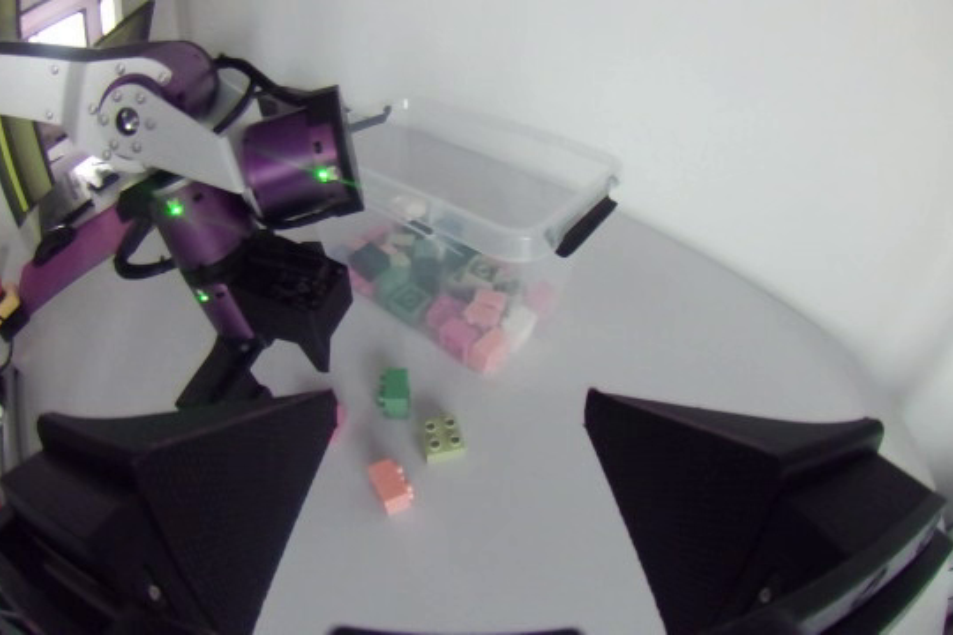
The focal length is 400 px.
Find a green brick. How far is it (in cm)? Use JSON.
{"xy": [443, 441], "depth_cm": 29.6}
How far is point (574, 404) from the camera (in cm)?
34.9
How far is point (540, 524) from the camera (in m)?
0.266
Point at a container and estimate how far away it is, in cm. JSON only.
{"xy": [487, 201], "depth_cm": 44.1}
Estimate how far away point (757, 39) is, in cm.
33.2
